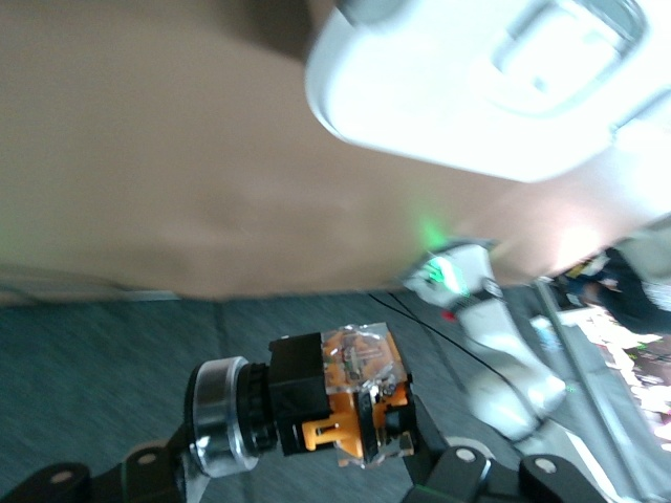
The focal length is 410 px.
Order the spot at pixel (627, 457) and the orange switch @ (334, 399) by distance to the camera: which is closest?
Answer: The orange switch @ (334, 399).
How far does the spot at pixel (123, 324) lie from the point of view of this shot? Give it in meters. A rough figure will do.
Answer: 0.75 meters.
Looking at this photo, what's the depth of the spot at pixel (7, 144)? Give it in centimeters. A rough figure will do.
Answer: 40 centimeters.
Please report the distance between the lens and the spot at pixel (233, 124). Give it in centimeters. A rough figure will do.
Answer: 46 centimeters.
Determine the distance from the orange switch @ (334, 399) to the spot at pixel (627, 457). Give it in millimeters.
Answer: 1670 millimeters.
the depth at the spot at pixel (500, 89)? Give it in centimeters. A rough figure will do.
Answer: 29 centimeters.
